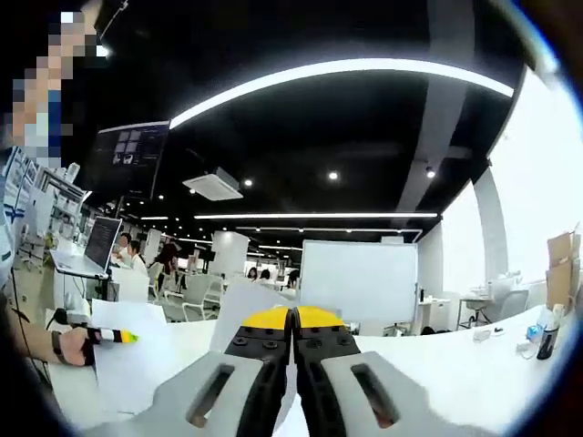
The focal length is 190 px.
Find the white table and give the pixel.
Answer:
[455, 373]

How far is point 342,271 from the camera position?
1346mm

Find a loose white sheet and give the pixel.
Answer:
(137, 355)

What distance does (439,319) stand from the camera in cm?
210.1

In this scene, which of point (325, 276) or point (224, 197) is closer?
point (325, 276)

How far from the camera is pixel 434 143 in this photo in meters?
1.879

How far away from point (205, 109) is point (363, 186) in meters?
3.000

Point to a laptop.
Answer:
[91,246]

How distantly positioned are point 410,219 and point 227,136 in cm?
480.2

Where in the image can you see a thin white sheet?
(250,305)

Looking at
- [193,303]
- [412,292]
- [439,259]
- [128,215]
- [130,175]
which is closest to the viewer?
[130,175]

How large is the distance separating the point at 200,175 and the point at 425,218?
5415 millimetres

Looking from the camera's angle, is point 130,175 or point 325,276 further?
point 325,276

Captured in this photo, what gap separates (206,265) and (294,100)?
457.8 centimetres

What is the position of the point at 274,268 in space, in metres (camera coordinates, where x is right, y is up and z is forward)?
(-0.387, -1.068, 4.210)

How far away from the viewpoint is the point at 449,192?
10.048 feet

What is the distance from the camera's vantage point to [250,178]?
3.696m

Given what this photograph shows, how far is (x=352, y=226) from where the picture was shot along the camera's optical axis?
552.2cm

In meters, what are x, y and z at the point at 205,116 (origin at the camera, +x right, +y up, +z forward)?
(-1.220, 1.479, 2.212)

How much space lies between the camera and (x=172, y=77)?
1.527 meters

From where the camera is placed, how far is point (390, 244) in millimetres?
1341

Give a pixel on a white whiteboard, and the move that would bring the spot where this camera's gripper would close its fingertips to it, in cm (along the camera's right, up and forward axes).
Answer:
[360, 278], offset (49.2, -36.8, 117.6)
